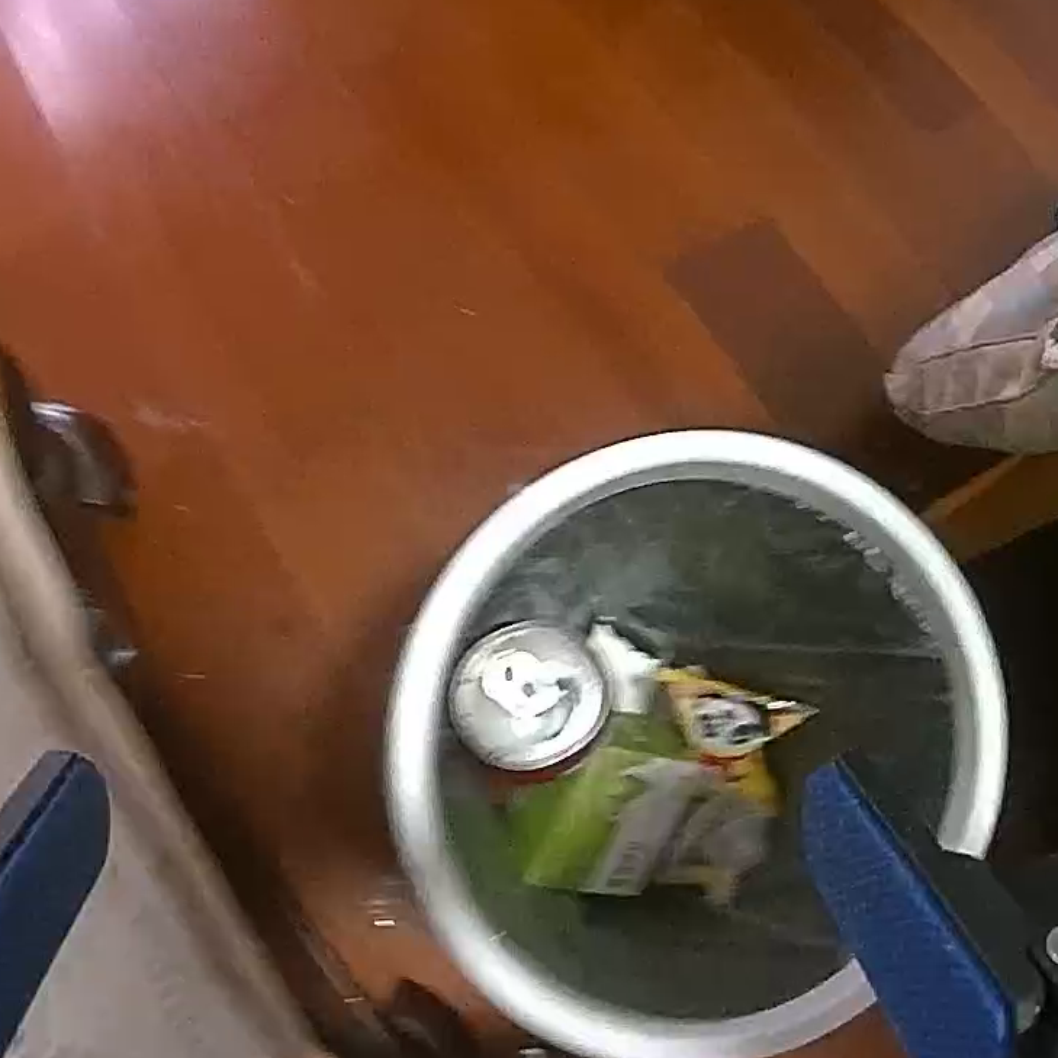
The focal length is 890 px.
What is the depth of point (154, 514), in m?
0.599
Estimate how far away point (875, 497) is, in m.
0.332
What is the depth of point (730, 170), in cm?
70.0
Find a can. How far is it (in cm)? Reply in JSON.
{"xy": [527, 688], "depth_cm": 31.5}
